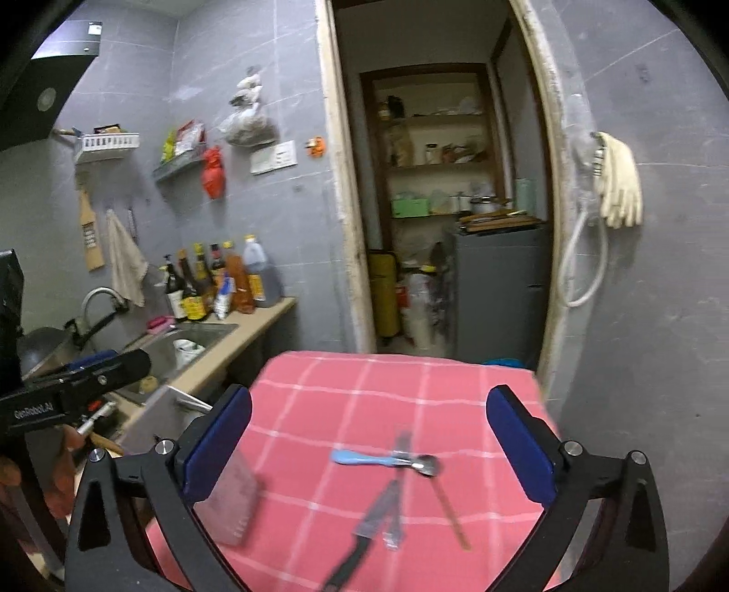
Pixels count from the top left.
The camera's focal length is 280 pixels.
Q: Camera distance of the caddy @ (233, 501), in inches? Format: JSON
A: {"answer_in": 9.2}
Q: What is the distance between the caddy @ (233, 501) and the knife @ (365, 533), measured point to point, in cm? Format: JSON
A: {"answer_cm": 15.3}
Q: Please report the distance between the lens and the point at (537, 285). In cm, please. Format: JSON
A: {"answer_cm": 113.4}
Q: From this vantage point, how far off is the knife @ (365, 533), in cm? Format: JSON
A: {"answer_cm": 23.7}
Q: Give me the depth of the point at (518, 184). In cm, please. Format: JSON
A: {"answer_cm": 128.5}
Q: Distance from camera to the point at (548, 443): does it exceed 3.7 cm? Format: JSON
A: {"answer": true}
